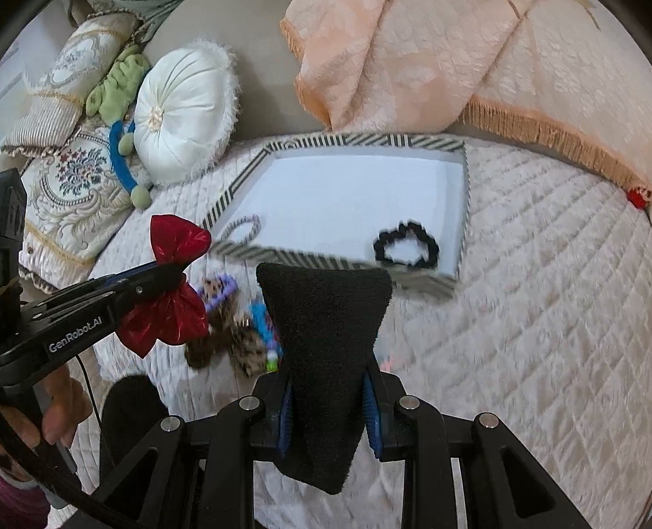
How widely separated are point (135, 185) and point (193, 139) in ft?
0.904

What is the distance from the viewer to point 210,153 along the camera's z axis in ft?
1.633

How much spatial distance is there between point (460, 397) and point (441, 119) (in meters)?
0.395

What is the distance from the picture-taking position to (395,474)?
0.143m

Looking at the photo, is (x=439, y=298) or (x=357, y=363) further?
(x=439, y=298)

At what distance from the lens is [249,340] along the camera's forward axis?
0.230 m

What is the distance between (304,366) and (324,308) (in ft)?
0.075

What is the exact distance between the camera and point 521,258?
219mm

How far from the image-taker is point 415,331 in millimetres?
212

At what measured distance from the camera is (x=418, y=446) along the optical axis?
0.176ft

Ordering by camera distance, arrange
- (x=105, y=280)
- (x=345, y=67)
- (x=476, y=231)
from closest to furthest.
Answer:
(x=105, y=280)
(x=476, y=231)
(x=345, y=67)

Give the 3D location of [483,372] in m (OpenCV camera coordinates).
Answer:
(0.128, 0.084, 0.171)

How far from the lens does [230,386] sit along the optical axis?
0.222 meters

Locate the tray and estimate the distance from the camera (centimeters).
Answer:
(364, 141), 36.6 centimeters

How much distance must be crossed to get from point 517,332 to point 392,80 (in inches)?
16.14

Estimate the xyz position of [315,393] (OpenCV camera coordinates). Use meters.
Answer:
(-0.004, 0.044, 0.083)

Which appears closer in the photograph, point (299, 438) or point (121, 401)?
point (299, 438)

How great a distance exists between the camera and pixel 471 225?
261 mm

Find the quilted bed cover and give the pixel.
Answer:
[556,303]
